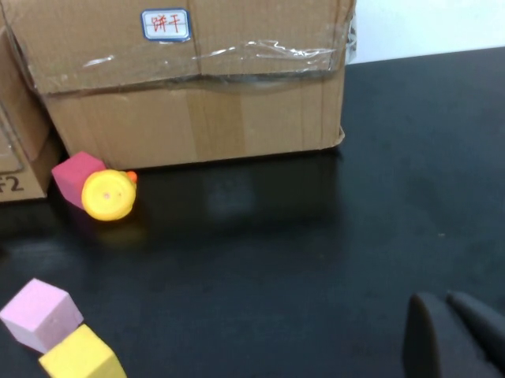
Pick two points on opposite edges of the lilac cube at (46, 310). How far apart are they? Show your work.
True size ≈ 5.1 cm
Edge pixels: (17, 340), (65, 292)
Size in the image = √((65 - 17)² + (340 - 292)²) = 68 px
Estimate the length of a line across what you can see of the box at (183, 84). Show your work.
True size ≈ 27.5 cm
Edge pixels: (34, 84), (342, 84)
Size in the image = 342 - 34 = 308 px
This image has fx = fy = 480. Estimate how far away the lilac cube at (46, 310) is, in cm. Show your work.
Depth = focal length × true size / size in the image = 480 × 5.1 / 68 = 36.0 cm
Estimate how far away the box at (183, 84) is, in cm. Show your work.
Depth = focal length × true size / size in the image = 480 × 27.5 / 308 = 42.9 cm
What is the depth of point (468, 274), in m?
0.372
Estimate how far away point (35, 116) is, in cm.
45.9
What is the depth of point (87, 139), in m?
0.471
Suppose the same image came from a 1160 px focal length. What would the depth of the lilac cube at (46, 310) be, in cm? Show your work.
Depth = focal length × true size / size in the image = 1160 × 5.1 / 68 = 87.0 cm
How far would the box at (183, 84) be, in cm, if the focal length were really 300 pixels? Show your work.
Depth = focal length × true size / size in the image = 300 × 27.5 / 308 = 26.8 cm
